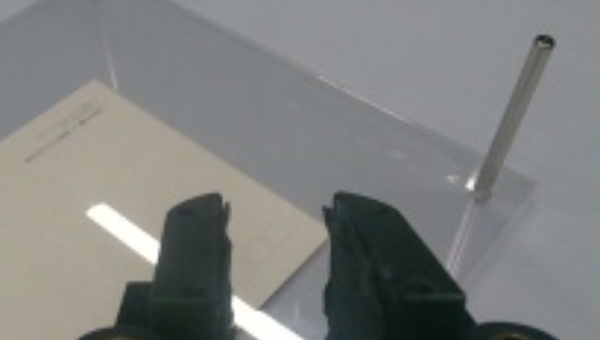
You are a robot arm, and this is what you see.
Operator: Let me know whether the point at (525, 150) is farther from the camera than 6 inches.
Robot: yes
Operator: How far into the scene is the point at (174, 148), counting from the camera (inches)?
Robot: ~10.1 inches
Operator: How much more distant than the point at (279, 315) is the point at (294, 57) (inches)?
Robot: ~3.6 inches
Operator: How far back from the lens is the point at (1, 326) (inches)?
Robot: ~7.7 inches
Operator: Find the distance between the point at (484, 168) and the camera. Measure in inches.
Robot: ~9.7 inches
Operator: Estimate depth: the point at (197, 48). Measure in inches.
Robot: ~11.8 inches
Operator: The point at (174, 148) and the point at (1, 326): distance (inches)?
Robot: ~3.8 inches
